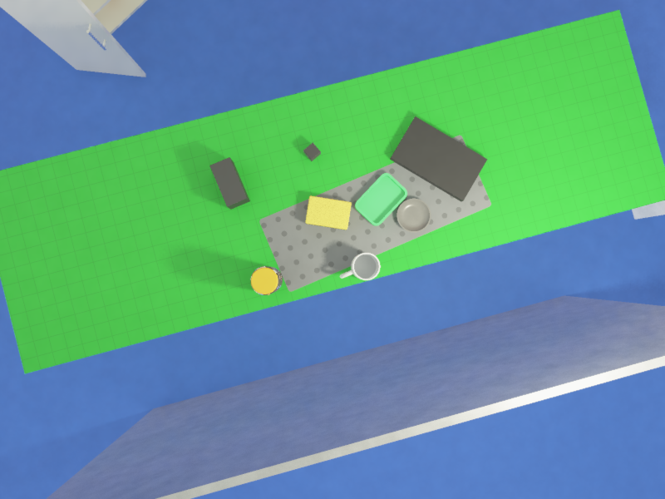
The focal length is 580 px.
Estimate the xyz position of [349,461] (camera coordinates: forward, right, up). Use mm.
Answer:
(2437, 72, -896)

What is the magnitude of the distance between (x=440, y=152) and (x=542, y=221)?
33.4 centimetres

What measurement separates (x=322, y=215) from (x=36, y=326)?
0.805 metres

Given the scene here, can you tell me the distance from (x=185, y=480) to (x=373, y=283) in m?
1.320

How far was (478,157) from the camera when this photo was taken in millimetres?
1530

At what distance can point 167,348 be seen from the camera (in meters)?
2.435

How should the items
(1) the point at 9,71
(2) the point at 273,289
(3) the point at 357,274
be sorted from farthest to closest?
(1) the point at 9,71, (3) the point at 357,274, (2) the point at 273,289

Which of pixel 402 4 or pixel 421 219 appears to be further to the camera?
pixel 402 4

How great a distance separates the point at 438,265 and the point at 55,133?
5.691 ft

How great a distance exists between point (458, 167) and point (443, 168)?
4.0cm

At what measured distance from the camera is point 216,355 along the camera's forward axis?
243.9 centimetres

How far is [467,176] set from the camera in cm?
152.7

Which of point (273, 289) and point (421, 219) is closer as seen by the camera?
point (273, 289)

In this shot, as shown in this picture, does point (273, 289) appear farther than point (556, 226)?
No

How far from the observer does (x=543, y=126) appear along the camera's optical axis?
1.562 meters

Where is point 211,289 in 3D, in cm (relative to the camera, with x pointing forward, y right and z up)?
(152.5, -32.1, -10.5)

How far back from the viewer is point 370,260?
153.3cm

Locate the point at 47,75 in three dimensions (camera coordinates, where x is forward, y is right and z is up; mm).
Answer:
(2464, -1220, 746)

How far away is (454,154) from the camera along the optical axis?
60.17 inches

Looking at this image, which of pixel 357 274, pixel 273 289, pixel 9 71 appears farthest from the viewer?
pixel 9 71

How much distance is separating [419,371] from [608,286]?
1187mm

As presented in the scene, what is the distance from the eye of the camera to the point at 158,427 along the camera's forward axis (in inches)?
78.97

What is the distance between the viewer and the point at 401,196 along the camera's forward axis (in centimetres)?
154.2
